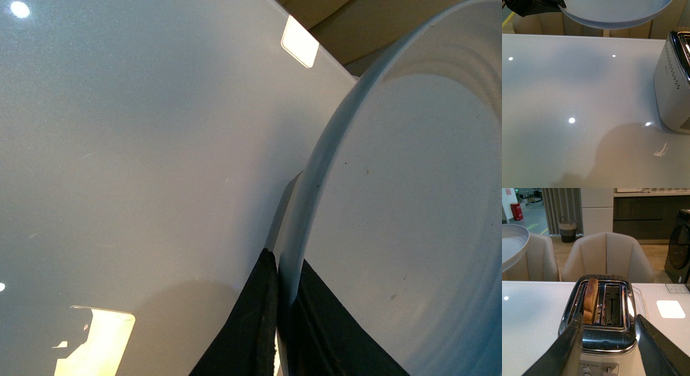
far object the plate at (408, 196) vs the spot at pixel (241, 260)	the spot at pixel (241, 260)
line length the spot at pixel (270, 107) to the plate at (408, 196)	13.8 in
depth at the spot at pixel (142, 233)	14.1 in
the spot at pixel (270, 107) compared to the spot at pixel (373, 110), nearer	the spot at pixel (373, 110)
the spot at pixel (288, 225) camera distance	3.4 in
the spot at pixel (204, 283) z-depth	15.8 in
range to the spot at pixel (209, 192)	16.1 in
